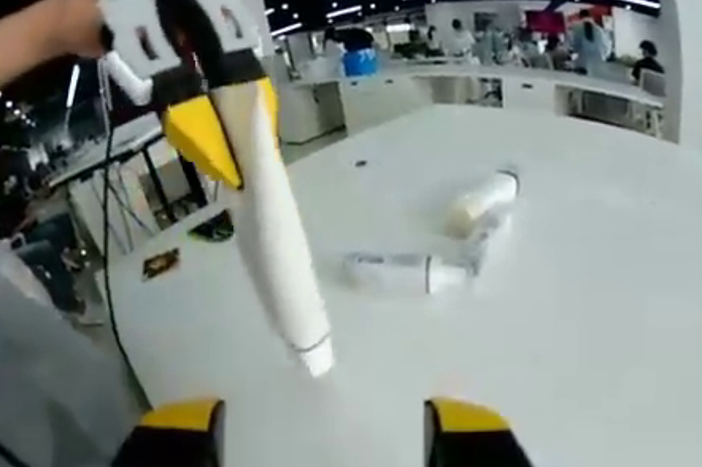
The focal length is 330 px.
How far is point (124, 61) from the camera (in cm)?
11.6
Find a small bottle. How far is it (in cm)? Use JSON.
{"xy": [408, 272], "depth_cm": 29.1}
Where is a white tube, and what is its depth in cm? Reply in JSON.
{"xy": [267, 216], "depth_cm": 15.1}
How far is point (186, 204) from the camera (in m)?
2.166
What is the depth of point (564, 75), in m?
1.949
